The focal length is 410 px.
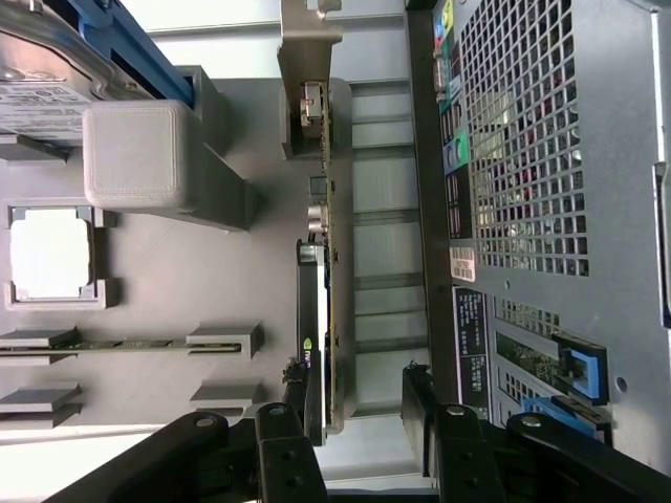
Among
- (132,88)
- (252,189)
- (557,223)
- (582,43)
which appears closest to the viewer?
(582,43)

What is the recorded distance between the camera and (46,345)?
0.225 meters

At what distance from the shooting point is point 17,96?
0.525 ft

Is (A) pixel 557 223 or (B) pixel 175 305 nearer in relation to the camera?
(A) pixel 557 223

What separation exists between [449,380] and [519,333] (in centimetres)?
5.7

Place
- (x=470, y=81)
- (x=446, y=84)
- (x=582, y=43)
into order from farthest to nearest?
1. (x=446, y=84)
2. (x=470, y=81)
3. (x=582, y=43)

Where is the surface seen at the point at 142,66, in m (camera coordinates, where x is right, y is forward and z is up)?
(-0.074, 0.156, 0.073)

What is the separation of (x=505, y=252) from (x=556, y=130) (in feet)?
0.188

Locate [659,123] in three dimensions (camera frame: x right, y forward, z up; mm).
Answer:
(70, 87, 29)

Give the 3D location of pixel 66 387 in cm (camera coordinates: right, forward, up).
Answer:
(-16.3, 24.9, -8.0)

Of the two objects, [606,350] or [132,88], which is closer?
[606,350]

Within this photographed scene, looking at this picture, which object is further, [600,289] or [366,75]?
[366,75]

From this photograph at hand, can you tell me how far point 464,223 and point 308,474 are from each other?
0.166 metres

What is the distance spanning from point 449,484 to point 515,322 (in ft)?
0.500

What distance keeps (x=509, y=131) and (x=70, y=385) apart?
276 millimetres

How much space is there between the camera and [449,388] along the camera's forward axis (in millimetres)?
245

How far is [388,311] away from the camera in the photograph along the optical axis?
0.259 metres

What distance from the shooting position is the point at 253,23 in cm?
25.1

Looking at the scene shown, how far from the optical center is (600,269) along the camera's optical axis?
10.9cm

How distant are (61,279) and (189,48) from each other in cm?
15.7

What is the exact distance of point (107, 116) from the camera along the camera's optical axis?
4.30 inches

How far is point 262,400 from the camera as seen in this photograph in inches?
9.92

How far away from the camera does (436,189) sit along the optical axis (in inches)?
9.39
